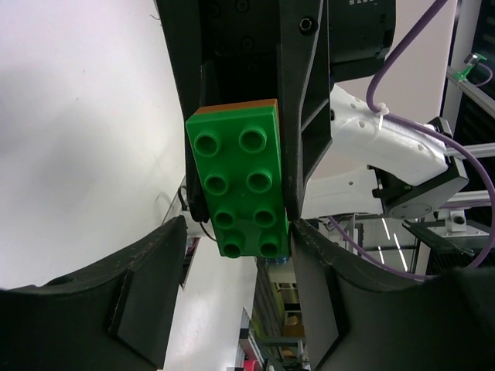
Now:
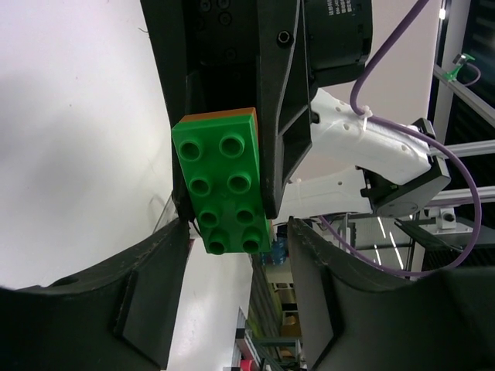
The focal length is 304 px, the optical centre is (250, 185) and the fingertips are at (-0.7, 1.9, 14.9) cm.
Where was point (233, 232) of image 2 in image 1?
[250, 234]
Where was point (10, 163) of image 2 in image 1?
[12, 158]
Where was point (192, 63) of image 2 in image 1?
[207, 53]
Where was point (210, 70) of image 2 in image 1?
[225, 61]
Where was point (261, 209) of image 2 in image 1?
[282, 210]
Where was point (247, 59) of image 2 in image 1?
[265, 48]
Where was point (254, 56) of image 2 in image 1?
[273, 45]
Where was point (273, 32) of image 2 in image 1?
[296, 17]
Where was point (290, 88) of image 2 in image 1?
[312, 79]
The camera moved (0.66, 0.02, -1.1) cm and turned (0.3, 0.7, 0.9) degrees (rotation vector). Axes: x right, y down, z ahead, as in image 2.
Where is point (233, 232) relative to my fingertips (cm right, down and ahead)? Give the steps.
Match in image 1: (250, 234)
Lens distortion: small
Without the rotation = (250, 234) rotated by (-0.3, -0.7, -0.9) degrees = (247, 236)
Parallax in x = 247 − 233 = 14 px
Pixels from centre = 247 − 250 = -3 px
Depth = (focal length × move right − pixels from centre × move ahead) ÷ parallax = (304 × 0.66 − (-3) × (-1.1)) ÷ 14 = (200.64 − 3.3) ÷ 14 = 197.34 ÷ 14 = 14.1 cm
Right of the camera = (x − centre x) × depth ÷ focal length = (233 − 250) × 14.1 ÷ 304 = -0.8 cm
Down from the camera = (y − centre y) × depth ÷ focal length = (232 − 185) × 14.1 ÷ 304 = 2.2 cm
From the fingertips = (right, down, depth) − fingertips = (-0.8, 2.2, 14.1) − (-0.7, 1.9, 14.9) = (-0.1, 0.3, -0.8) cm
Between the fingers? yes
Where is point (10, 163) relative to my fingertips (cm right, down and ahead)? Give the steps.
Match in image 1: (12, 158)
Lens distortion: small
Without the rotation = (12, 158) rotated by (-0.3, -0.7, -0.9) degrees = (6, 163)
Parallax in x = 6 − 10 = -4 px, too small to triangulate
Depth ≈ 28.0 cm
Right of the camera ≈ -22.4 cm
Down from the camera ≈ -2.1 cm
From the fingertips = (right, down, depth) − fingertips = (-22.4, -2.1, 28.0) − (-0.7, 1.9, 14.9) = (-21.7, -4.0, 13.1) cm
Between the fingers? no
